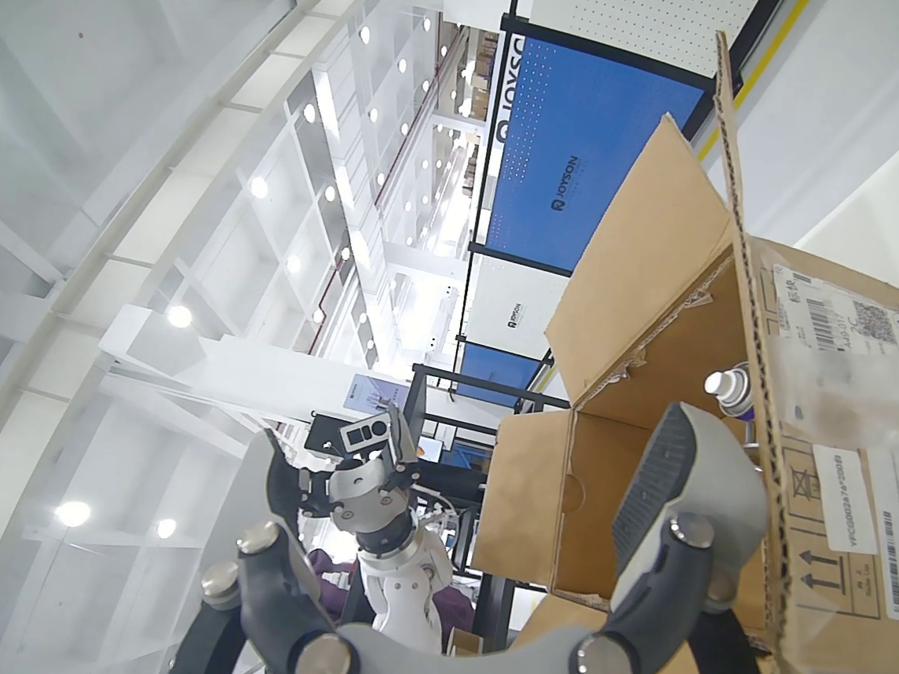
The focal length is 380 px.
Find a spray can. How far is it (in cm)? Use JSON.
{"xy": [732, 385], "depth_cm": 28.3}
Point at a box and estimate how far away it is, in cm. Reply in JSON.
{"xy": [672, 295], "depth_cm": 30.4}
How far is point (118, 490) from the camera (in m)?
3.362
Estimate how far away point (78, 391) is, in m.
2.557
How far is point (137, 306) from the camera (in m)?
2.723
